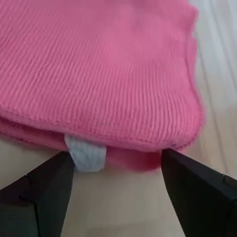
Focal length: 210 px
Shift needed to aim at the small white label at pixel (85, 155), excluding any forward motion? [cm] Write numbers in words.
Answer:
Left: two centimetres, then up: zero centimetres.
